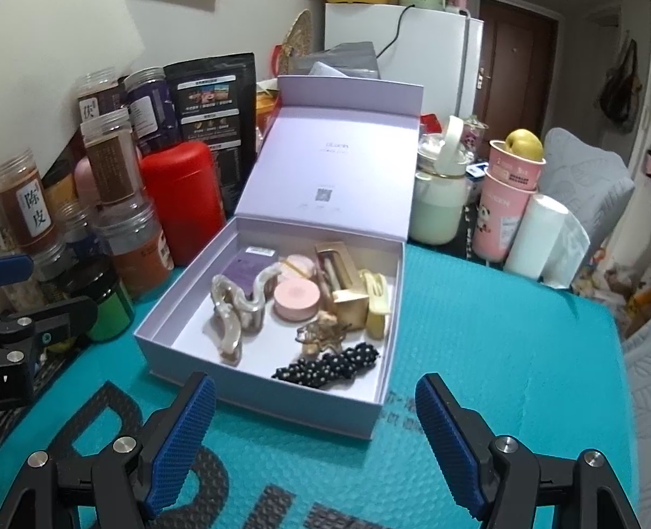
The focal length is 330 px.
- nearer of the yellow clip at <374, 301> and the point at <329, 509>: point at <329, 509>
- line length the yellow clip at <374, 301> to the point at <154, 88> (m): 0.386
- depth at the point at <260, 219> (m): 0.418
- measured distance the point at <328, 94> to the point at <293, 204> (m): 0.205
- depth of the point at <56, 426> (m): 0.216
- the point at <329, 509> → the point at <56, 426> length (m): 0.274
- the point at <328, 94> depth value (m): 0.472
